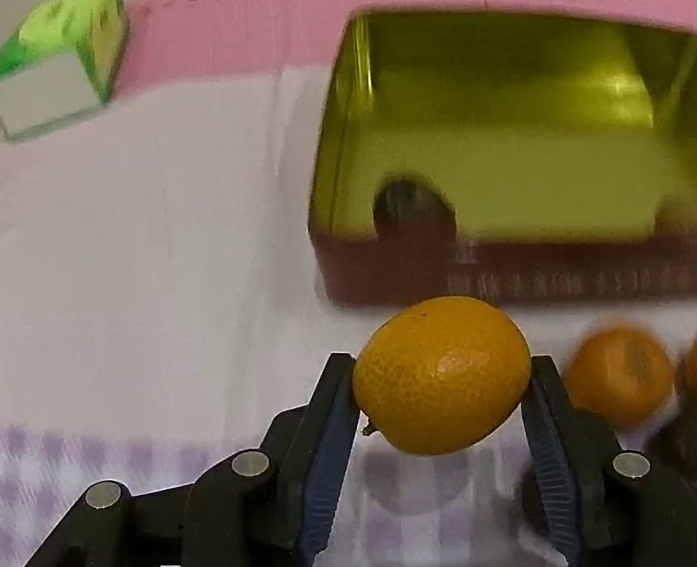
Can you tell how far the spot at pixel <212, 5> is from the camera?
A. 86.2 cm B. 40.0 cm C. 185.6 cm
B. 40.0 cm
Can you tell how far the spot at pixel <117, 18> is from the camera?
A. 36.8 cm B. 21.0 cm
A. 36.8 cm
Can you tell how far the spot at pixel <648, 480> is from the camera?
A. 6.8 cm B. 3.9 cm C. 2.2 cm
A. 6.8 cm
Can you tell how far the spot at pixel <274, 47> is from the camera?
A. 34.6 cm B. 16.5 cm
A. 34.6 cm
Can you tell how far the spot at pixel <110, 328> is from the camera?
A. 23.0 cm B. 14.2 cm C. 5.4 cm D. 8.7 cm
A. 23.0 cm
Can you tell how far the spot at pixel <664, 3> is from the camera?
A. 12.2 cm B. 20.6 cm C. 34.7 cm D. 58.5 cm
C. 34.7 cm
